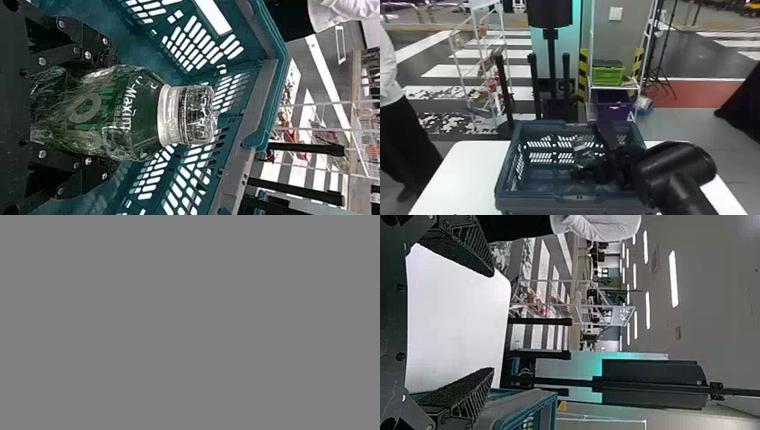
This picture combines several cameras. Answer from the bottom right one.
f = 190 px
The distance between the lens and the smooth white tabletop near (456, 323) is 0.5 metres.
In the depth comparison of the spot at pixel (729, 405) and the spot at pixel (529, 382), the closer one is the spot at pixel (529, 382).
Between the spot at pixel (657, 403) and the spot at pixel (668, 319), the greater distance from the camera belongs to the spot at pixel (668, 319).
